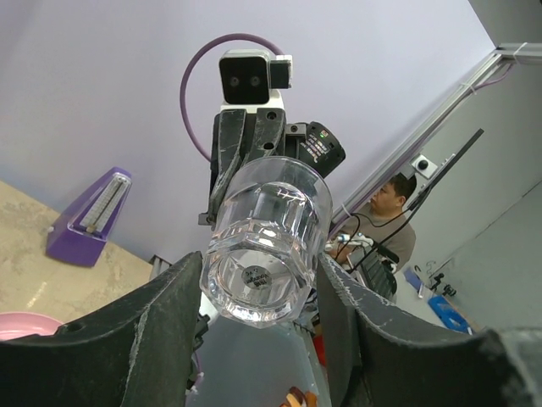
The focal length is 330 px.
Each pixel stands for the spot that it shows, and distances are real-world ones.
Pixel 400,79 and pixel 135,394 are 81.8 cm apart.
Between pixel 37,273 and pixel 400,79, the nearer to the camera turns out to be pixel 37,273.
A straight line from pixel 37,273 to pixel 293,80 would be 62.2 cm long.
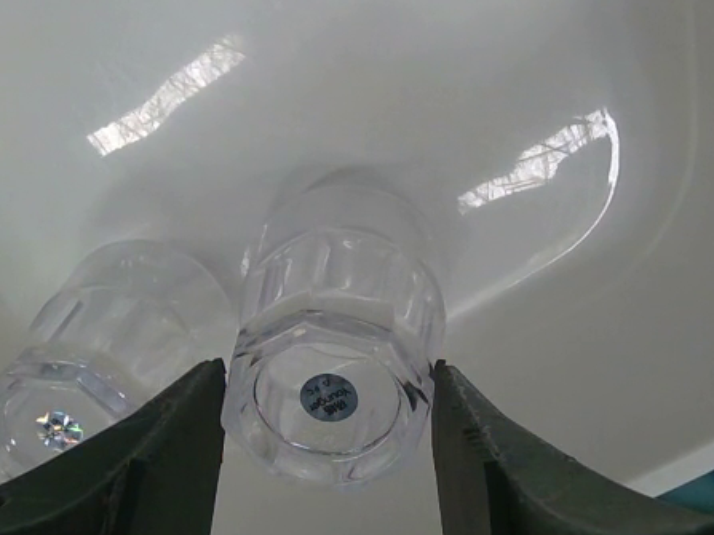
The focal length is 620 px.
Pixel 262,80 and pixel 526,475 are 15.2 cm apart.
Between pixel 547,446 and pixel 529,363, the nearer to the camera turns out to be pixel 547,446.
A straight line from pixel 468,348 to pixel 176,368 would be 9.6 cm long.
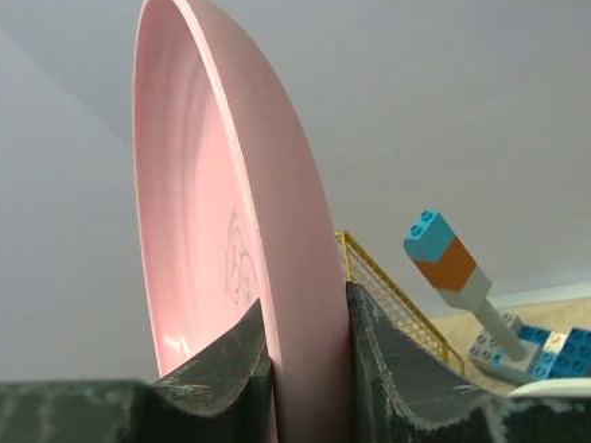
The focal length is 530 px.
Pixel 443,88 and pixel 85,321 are 49.9 cm apart.
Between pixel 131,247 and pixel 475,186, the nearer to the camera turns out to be pixel 475,186.
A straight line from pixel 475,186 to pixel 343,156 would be 15.3 cm long.
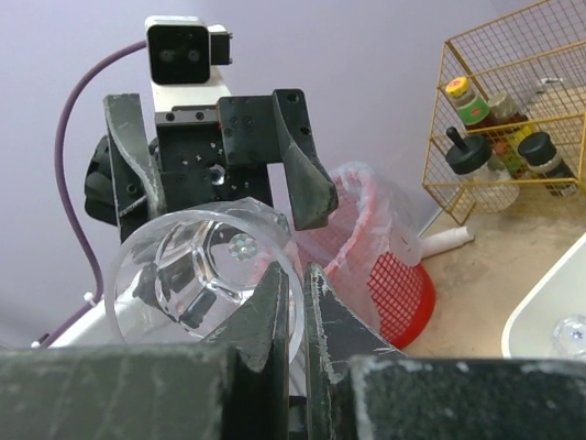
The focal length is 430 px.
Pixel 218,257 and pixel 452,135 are 51.3 cm apart.
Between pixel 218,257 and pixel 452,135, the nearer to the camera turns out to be pixel 218,257.
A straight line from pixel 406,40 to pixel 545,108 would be 29.6 cm long.
